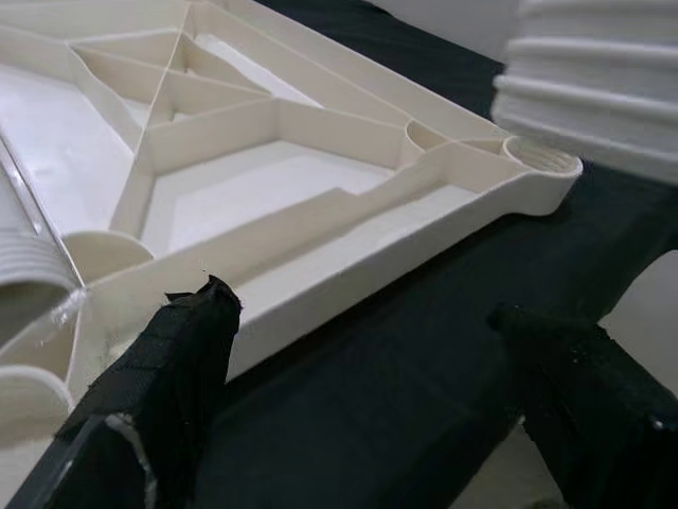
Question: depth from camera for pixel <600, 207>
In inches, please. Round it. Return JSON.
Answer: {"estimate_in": 13}

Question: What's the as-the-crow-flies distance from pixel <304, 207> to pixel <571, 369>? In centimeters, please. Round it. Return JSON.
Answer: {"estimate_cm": 18}

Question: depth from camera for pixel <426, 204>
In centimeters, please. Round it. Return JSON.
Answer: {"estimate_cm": 29}

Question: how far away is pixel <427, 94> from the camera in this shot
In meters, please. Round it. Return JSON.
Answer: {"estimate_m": 0.36}

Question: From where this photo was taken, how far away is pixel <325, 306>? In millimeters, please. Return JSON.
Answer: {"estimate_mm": 212}

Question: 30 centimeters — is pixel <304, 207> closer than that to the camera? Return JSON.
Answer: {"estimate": true}

